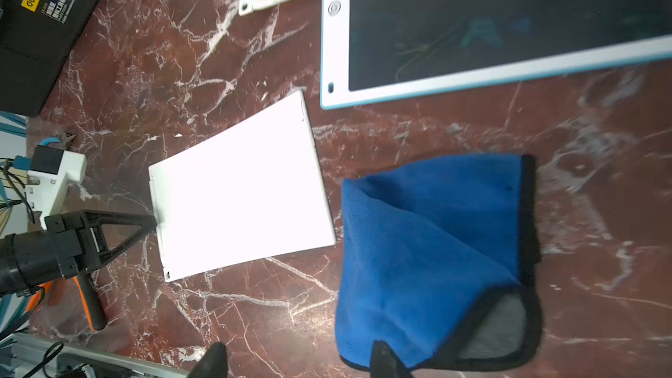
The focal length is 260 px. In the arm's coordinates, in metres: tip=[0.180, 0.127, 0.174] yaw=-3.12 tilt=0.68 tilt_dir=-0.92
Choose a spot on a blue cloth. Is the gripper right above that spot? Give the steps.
Blue cloth: at (432, 215)
Going straight down, the gripper lands at: (367, 284)
Gap right in the picture ≈ 0.047 m
Gap up in the picture ≈ 0.051 m
Picture right, in the arm's axes = (cos(yaw), sin(yaw)) = (cos(-3.12), sin(-3.12)) = (-1.000, -0.022)
Picture up, in the arm's axes = (-sin(yaw), cos(yaw)) = (0.022, -1.000)
Move = gap right × picture right + gap up × picture up = 0.047 × (-1.000, -0.022) + 0.051 × (0.022, -1.000) = (-0.046, -0.052) m
New position = tip + move = (0.180, 0.127) + (-0.046, -0.052) = (0.134, 0.075) m
Length of the move = √((-0.046)² + (-0.052)²) = 0.069 m
Lined up (within 0.02 m)? 0.069 ≥ 0.02, so no
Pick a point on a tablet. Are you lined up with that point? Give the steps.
Tablet: at (419, 34)
Going straight down, the gripper lands at: (367, 284)
Gap right in the picture ≈ 0.040 m
Gap up in the picture ≈ 0.198 m
Picture right, in the arm's axes = (cos(yaw), sin(yaw)) = (cos(-3.12), sin(-3.12)) = (-1.000, -0.022)
Picture up, in the arm's axes = (-sin(yaw), cos(yaw)) = (0.022, -1.000)
Move = gap right × picture right + gap up × picture up = 0.040 × (-1.000, -0.022) + 0.198 × (0.022, -1.000) = (-0.036, -0.199) m
New position = tip + move = (0.180, 0.127) + (-0.036, -0.199) = (0.144, -0.072) m
Length of the move = √((-0.036)² + (-0.199)²) = 0.202 m
Lined up (within 0.02 m)? 0.202 ≥ 0.02, so no
